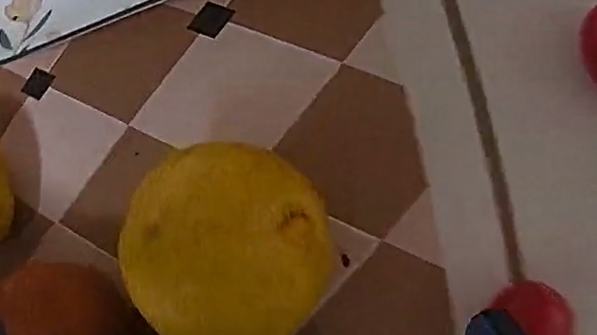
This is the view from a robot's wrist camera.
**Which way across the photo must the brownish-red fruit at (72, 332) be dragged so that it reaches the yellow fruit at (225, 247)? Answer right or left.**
right

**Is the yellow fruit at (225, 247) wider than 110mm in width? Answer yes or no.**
no

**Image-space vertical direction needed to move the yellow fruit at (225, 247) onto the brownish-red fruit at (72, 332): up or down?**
down

